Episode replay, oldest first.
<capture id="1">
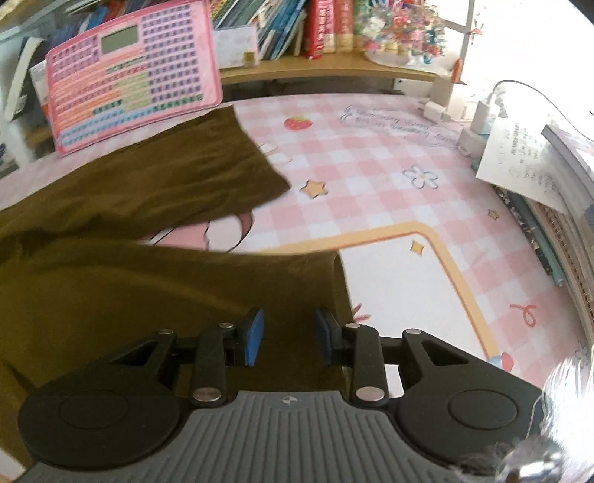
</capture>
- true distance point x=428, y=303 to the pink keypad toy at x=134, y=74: 49.8cm
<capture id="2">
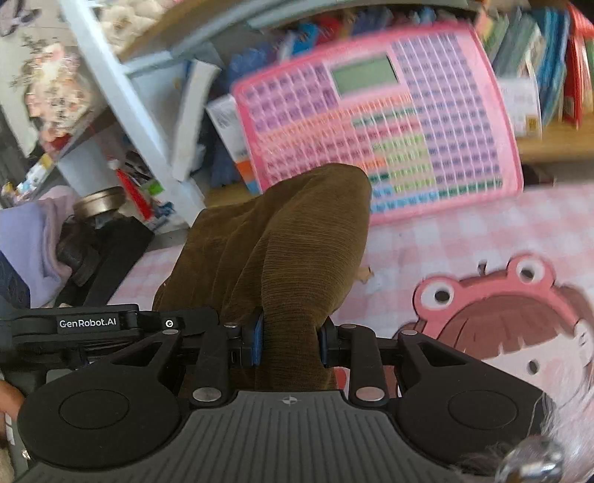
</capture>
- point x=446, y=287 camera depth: 20.7cm
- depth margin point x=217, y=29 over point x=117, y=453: 28.9cm
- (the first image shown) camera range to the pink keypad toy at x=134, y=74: 33.2cm
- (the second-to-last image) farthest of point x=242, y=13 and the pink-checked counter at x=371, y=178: point x=242, y=13
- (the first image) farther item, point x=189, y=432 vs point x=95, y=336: point x=95, y=336
